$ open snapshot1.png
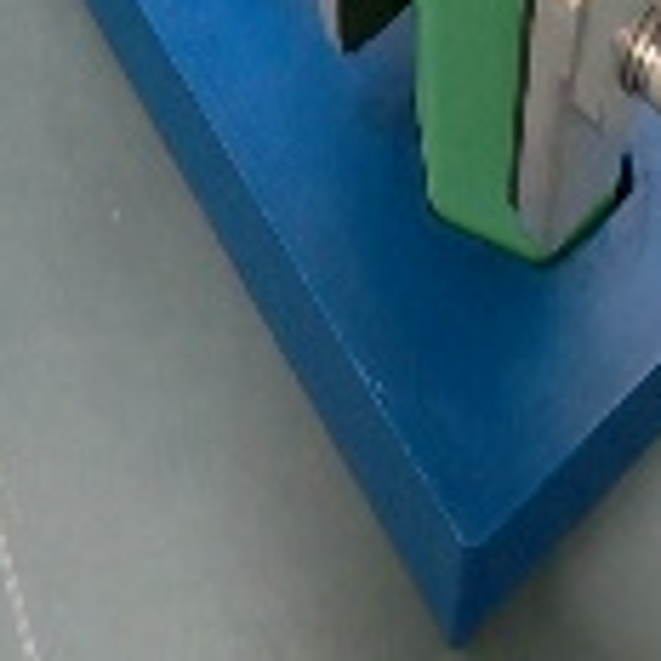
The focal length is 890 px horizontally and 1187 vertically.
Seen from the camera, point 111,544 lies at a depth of 19.9 centimeters.
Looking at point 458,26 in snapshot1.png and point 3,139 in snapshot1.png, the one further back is point 3,139 in snapshot1.png.
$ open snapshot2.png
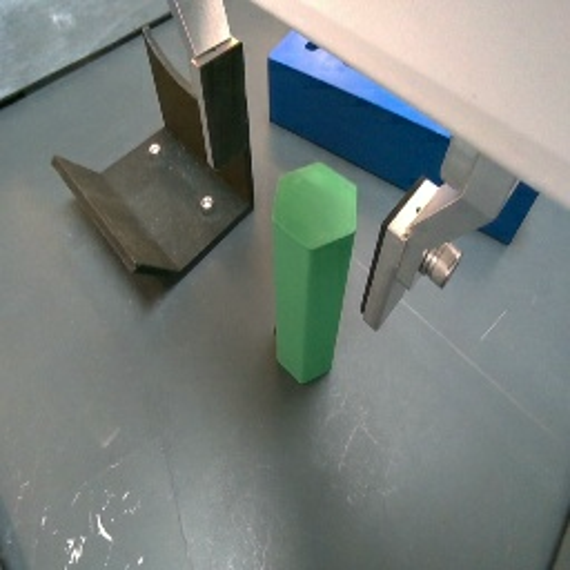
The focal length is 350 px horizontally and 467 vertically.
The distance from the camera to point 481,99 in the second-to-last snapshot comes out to 13.4 centimeters.
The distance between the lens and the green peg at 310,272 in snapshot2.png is 15.2 centimeters.
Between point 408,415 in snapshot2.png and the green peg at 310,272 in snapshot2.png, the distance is 11.0 centimeters.
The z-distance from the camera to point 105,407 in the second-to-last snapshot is 21.0 centimeters.
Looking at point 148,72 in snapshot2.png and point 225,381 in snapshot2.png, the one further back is point 148,72 in snapshot2.png.
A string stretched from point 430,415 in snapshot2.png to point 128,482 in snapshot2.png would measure 18.2 centimeters.
